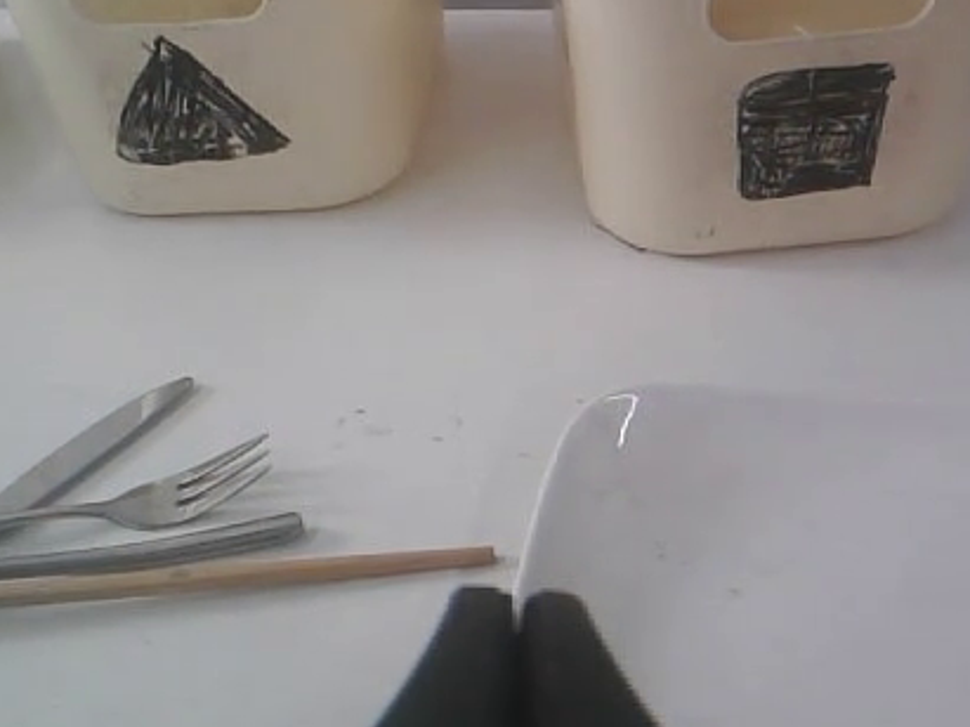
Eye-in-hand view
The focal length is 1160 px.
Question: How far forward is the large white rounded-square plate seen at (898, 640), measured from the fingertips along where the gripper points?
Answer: 0.173 m

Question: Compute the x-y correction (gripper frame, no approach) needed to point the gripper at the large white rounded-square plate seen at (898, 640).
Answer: right: 0.108 m / down: 0.113 m

